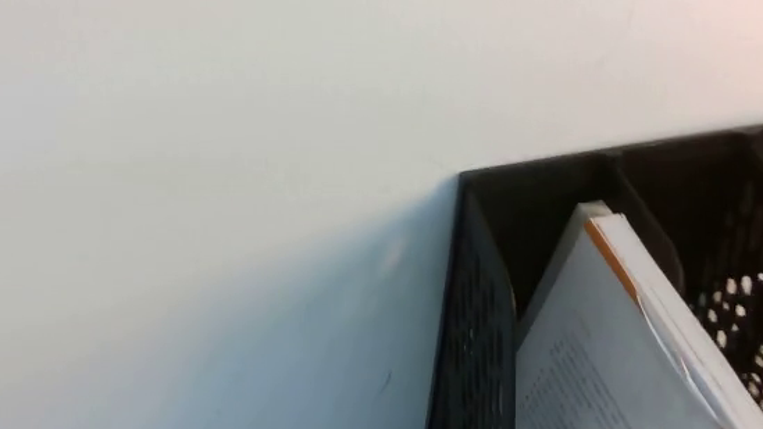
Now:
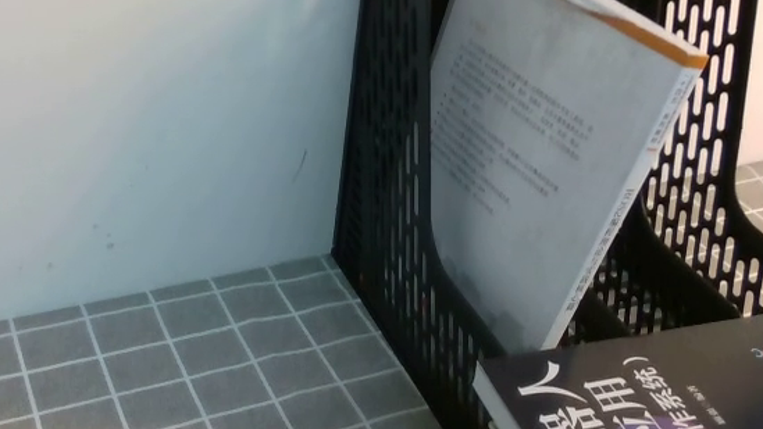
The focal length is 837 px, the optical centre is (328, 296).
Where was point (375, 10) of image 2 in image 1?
[465, 278]
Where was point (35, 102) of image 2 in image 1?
[106, 367]
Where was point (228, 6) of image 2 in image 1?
[304, 266]
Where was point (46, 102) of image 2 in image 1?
[117, 365]
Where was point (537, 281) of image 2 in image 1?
out of view
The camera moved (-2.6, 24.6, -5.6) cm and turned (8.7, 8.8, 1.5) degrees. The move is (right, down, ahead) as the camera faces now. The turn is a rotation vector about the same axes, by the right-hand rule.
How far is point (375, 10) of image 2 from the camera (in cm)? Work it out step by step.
In image 1: (465, 278)
Lens distortion: small
Corrected for the turn = (465, 278) rotated by (-8.7, -8.8, -1.5) degrees = (337, 403)
Parallax in y = 403 - 10 = 393 px
Pixels from centre = 403 - 296 = 107 px
Depth = (focal length · move down - pixels from centre · move ahead) / parallax = (837 · 24.6 - 107 · (-5.6)) / 393 = (20590.2 - (-599.2)) / 393 = 21189.4 / 393 = 53.9 cm
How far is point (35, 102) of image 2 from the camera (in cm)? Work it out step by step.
In image 1: (106, 367)
Lens distortion: small
Corrected for the turn = (106, 367) rotated by (-8.7, -8.8, -1.5) degrees = (-43, 514)
Parallax in y = 514 - 102 = 412 px
Pixels from centre = 514 - 296 = 218 px
Depth = (focal length · move down - pixels from centre · move ahead) / parallax = (837 · 24.6 - 218 · (-5.6)) / 412 = (20590.2 - (-1220.8)) / 412 = 21811 / 412 = 52.9 cm
